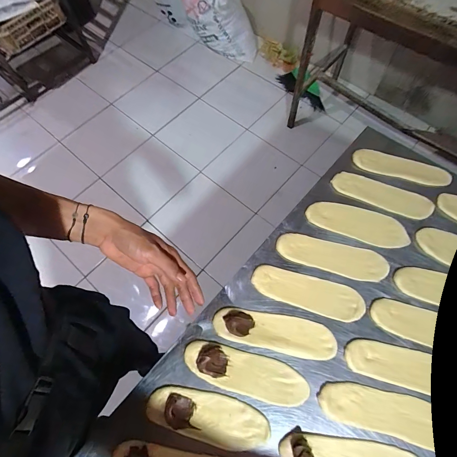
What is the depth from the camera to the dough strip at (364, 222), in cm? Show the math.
Edges: (307, 208), (410, 242)
True size across the line of sight ≈ 22.1 cm
Size in pixels = √((410 − 307)² + (242 − 208)²) = 108 px
Focal length ≈ 290 px
Distance = focal length × true size ÷ size in pixels = 290 × 22.1 ÷ 108 = 59.3 cm
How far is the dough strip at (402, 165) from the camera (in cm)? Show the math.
Edges: (351, 156), (451, 181)
True size across the line of sight ≈ 22.6 cm
Size in pixels = √((451 − 351)² + (181 − 156)²) = 103 px
Distance = focal length × true size ÷ size in pixels = 290 × 22.6 ÷ 103 = 63.6 cm
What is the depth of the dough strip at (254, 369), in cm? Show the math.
Edges: (183, 353), (309, 394)
True size across the line of sight ≈ 21.5 cm
Size in pixels = √((309 − 183)² + (394 − 353)²) = 133 px
Distance = focal length × true size ÷ size in pixels = 290 × 21.5 ÷ 133 = 46.9 cm
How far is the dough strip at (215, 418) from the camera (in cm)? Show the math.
Edges: (150, 396), (269, 438)
True size across the line of sight ≈ 19.6 cm
Size in pixels = √((269 − 150)² + (438 − 396)²) = 126 px
Distance = focal length × true size ÷ size in pixels = 290 × 19.6 ÷ 126 = 45.1 cm
